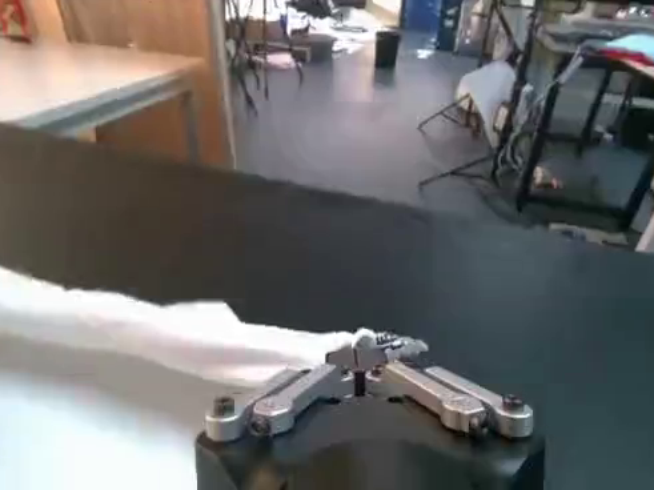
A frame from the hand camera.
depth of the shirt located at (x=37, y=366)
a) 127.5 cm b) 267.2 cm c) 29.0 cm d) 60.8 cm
c
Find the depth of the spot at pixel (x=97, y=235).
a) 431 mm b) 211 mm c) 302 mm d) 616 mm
a
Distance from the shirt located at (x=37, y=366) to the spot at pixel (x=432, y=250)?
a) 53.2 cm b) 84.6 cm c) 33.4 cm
c
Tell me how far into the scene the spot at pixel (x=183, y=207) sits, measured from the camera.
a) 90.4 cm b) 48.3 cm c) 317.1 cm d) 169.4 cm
b
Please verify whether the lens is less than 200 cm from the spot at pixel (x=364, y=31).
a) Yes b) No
b
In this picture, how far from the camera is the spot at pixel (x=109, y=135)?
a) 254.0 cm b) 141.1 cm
b
